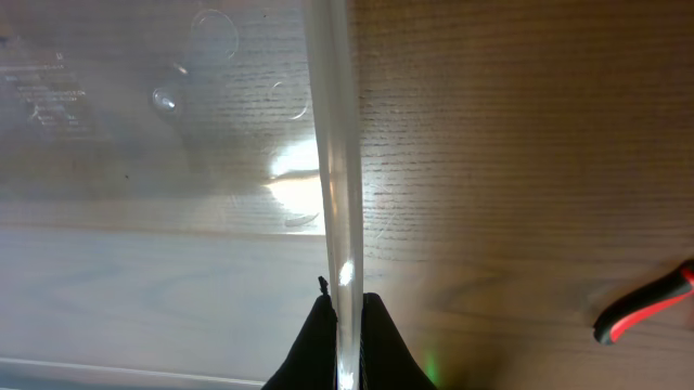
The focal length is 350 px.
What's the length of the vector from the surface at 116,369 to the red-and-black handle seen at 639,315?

approx 473 millimetres

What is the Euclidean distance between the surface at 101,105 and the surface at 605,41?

Estimated: 246 millimetres.

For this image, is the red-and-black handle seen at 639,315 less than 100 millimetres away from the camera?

No.

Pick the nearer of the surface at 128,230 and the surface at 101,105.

The surface at 101,105 is in front.

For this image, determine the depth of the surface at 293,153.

Around 195 millimetres.

